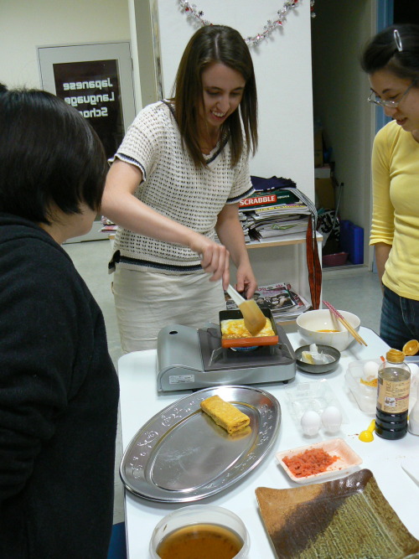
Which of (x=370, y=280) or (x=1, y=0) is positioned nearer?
(x=370, y=280)

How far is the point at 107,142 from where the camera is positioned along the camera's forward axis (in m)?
5.72

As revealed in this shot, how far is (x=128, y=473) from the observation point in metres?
0.97

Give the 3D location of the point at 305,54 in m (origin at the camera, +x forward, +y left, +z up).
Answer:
(2.58, -0.49, 1.15)

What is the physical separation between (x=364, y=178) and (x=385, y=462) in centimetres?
352

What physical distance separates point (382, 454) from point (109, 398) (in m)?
0.56

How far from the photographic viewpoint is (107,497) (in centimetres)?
83

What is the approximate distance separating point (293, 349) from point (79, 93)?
491 centimetres

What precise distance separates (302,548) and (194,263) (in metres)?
0.96

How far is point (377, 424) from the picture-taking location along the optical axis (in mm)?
1052

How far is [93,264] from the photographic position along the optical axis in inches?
200

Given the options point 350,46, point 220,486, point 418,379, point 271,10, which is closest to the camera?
point 220,486

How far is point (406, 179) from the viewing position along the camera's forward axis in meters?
1.45

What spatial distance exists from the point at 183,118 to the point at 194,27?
4.04 ft

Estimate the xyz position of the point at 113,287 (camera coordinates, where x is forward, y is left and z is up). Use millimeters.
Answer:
(1676, 319, -28)

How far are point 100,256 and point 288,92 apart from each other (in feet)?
10.6

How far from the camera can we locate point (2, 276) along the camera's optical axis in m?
0.63

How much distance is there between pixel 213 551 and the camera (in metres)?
0.77

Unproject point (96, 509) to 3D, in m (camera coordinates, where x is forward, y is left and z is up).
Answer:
(0.81, 0.18, -0.37)

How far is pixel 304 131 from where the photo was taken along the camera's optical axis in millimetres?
2709

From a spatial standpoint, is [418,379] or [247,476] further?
[418,379]

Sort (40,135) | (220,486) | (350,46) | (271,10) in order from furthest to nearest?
1. (350,46)
2. (271,10)
3. (220,486)
4. (40,135)

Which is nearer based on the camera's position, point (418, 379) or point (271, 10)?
point (418, 379)
